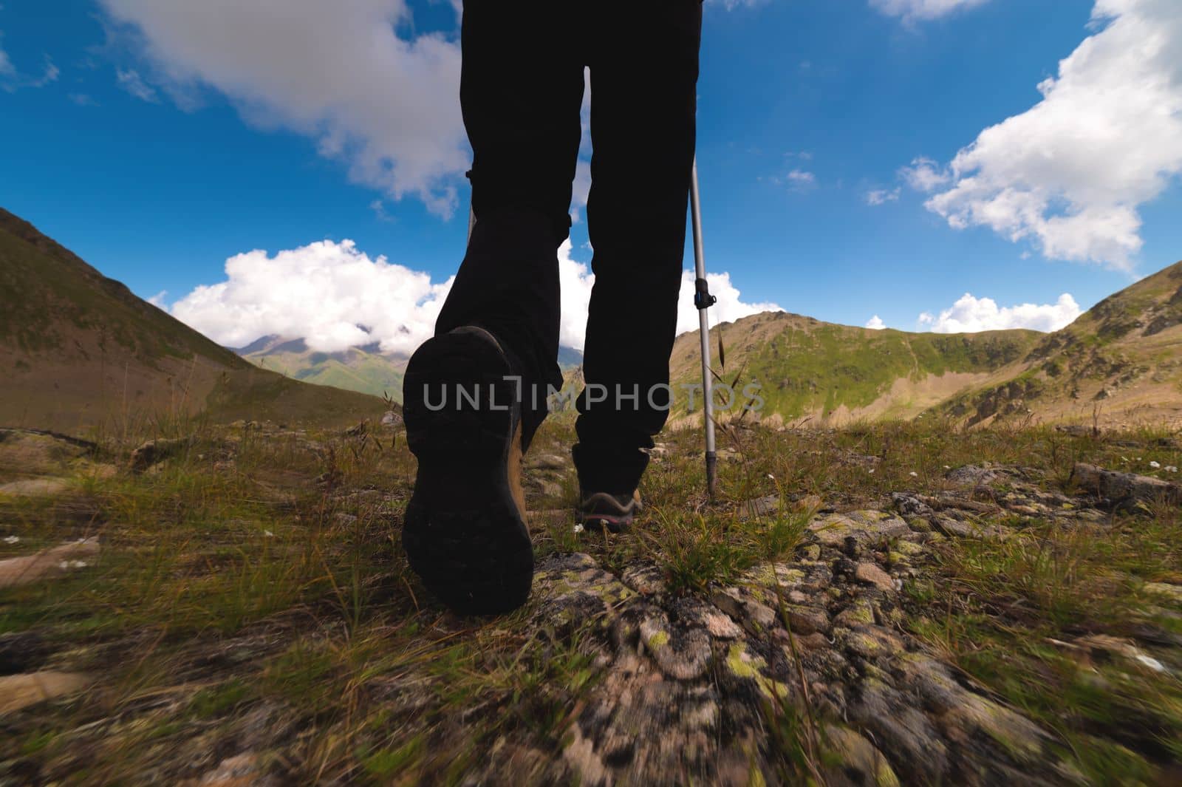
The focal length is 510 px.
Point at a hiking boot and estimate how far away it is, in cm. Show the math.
Position in the image: (466, 473)
Edges: (456, 329), (478, 612)
Span in pixels = √((478 − 456)² + (612 − 329)²) = 284 px
Actual span ≈ 30.1 cm
Depth = focal length × actual span ÷ span in pixels = 510 × 30.1 ÷ 284 = 54.1 cm
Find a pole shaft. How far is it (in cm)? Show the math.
Position in the image: (703, 335)
Edges: (694, 159), (713, 498)
Span in pixels = √((713 − 694)² + (498 − 159)²) = 340 px
Actual span ≈ 73.7 cm
Depth = focal length × actual span ÷ span in pixels = 510 × 73.7 ÷ 340 = 110.5 cm
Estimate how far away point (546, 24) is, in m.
0.681
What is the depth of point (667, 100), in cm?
75.0
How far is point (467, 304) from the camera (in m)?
0.634
